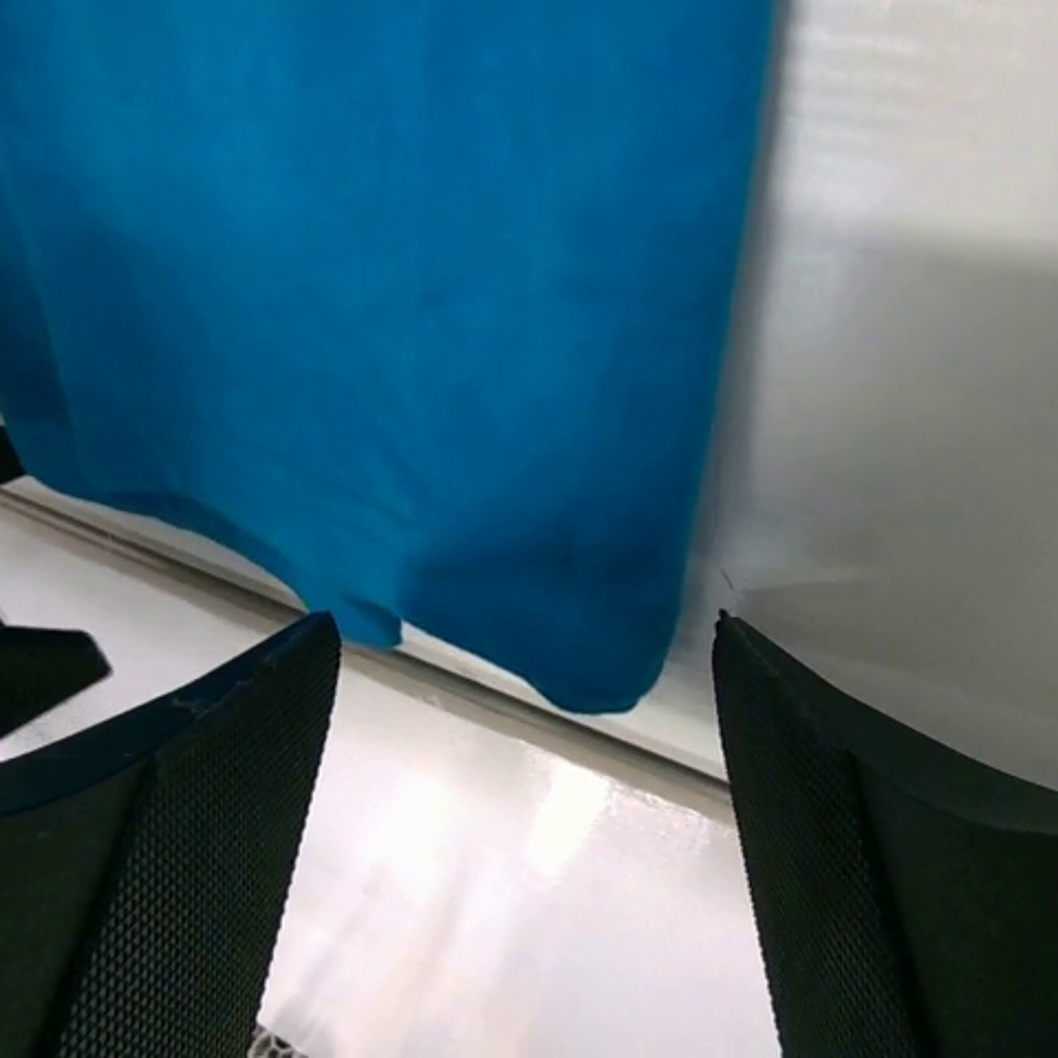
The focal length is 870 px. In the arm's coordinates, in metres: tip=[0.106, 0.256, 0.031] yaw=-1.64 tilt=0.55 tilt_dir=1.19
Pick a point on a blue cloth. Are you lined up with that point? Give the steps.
Blue cloth: pixel (344, 287)
Where the gripper would land: (545, 607)
Error right in the image: about -0.041 m
Error up in the image: about 0.049 m
Image right, in the arm's axes = (cos(yaw), sin(yaw)) = (cos(-1.64), sin(-1.64)) = (-0.069, -0.998)
Image up, in the arm's axes = (-sin(yaw), cos(yaw)) = (0.998, -0.069)
Move = error right * image right + error up * image up = -0.041 * (-0.069, -0.998) + 0.049 * (0.998, -0.069) = (0.052, 0.038) m
New position = tip + move = (0.106, 0.256) + (0.052, 0.038) = (0.158, 0.294) m
Distance to move = sqrt(0.052^2 + 0.038^2) = 0.064 m
Lined up (within 0.02 m)? 0.064 >= 0.02, so no
